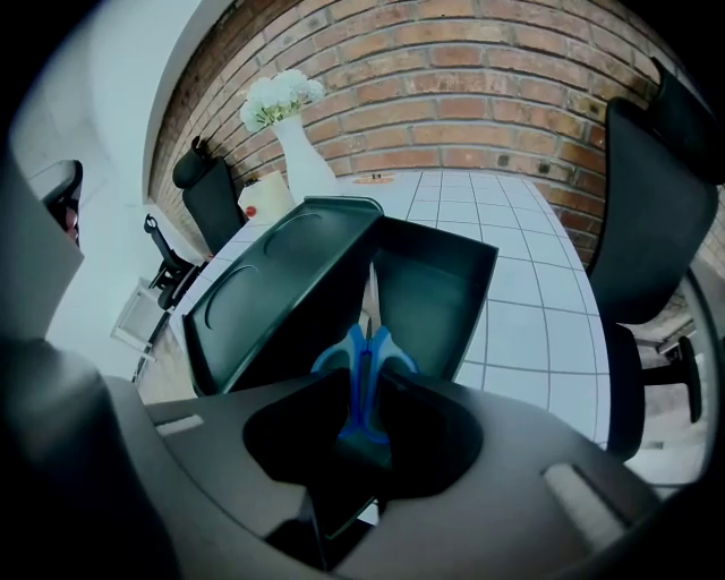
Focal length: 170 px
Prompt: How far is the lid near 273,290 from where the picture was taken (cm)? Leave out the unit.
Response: 15.2

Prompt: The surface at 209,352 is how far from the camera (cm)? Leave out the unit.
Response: 12.7

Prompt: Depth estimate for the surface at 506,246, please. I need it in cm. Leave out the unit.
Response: 18.9

